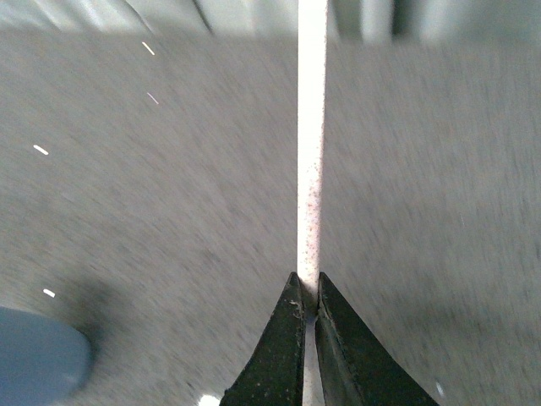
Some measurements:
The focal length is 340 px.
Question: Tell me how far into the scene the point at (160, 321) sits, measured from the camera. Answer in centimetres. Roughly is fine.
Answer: 32

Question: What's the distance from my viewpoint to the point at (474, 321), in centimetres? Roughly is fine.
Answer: 27

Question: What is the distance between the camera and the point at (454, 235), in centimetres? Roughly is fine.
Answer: 31

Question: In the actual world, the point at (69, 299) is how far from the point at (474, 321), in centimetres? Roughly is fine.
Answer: 39

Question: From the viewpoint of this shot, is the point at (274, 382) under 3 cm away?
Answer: no

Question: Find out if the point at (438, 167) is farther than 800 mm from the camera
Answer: no

